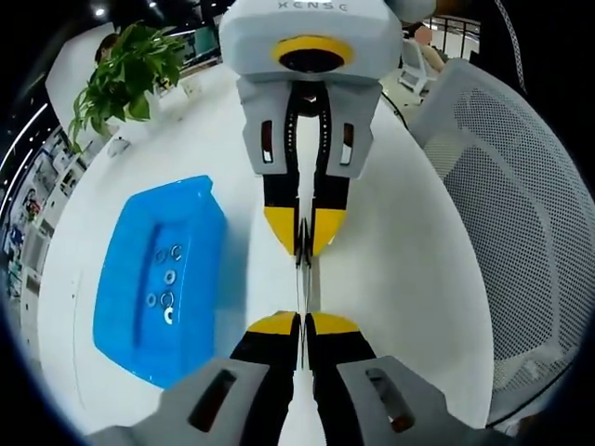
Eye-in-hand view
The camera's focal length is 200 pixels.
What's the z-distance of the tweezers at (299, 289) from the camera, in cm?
Approx. 14.8 centimetres
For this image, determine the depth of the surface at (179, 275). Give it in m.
Approx. 0.160 metres
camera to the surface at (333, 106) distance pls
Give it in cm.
Approx. 10.0 centimetres
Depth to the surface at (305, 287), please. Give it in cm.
Approx. 14.8 centimetres
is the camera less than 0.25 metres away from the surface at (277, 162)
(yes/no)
Yes
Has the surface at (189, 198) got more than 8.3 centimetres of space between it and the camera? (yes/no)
Yes
